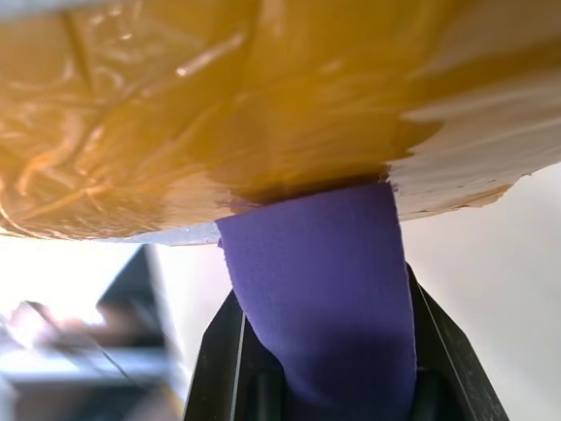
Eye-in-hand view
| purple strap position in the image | x=312, y=307 |
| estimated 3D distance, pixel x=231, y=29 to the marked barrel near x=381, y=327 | No marked barrel visible |
